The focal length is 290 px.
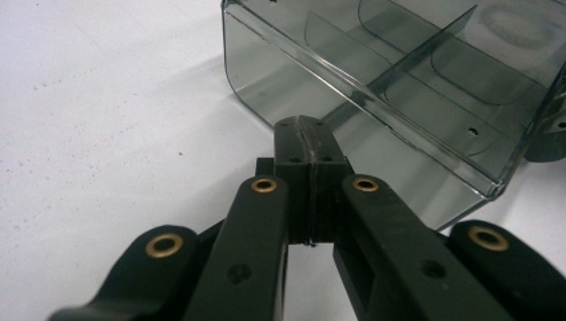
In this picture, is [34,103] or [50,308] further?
[34,103]

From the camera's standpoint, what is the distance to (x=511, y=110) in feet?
0.594

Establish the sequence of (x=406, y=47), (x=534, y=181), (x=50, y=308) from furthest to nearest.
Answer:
(x=406, y=47) → (x=534, y=181) → (x=50, y=308)

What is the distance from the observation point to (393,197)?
0.072 m

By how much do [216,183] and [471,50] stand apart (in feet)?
0.699

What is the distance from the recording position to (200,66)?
0.165m

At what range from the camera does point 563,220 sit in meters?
0.140

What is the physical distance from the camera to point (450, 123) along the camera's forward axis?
0.538 feet

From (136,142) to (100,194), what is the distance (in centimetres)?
2.8

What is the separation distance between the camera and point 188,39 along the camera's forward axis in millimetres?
177

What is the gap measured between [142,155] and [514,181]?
0.185 meters

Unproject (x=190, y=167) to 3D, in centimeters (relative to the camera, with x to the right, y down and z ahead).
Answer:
(-4.0, 0.3, 12.5)

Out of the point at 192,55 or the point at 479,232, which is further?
the point at 192,55

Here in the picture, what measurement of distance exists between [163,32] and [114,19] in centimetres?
3.1

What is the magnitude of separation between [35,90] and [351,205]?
0.510 ft

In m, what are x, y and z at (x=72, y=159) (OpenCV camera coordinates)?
(-0.086, 0.000, 0.119)

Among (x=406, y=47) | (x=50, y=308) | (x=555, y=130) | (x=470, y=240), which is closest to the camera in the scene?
(x=470, y=240)

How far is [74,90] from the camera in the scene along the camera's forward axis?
0.458ft

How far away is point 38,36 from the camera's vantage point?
0.157 metres

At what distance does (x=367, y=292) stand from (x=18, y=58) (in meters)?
0.191

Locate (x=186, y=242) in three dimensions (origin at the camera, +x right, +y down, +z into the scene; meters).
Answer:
(-0.020, 0.018, 0.061)

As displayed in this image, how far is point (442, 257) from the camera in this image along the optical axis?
0.171ft

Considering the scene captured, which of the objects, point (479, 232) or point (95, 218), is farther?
point (95, 218)
